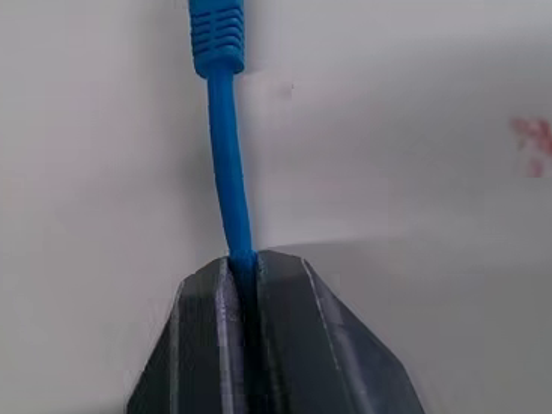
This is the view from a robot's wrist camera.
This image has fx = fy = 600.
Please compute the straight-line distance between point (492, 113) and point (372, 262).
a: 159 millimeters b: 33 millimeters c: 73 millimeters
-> b: 33 millimeters
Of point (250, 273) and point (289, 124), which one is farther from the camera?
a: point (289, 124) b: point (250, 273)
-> a: point (289, 124)
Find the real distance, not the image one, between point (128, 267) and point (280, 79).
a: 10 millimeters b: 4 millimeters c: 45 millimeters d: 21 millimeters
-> c: 45 millimeters
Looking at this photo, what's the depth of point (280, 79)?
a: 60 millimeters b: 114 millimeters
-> b: 114 millimeters
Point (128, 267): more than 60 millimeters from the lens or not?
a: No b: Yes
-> b: Yes
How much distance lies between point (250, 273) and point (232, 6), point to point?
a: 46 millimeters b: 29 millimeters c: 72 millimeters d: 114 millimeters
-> a: 46 millimeters
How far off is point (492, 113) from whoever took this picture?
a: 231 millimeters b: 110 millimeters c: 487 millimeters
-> b: 110 millimeters
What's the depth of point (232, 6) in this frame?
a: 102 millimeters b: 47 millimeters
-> a: 102 millimeters
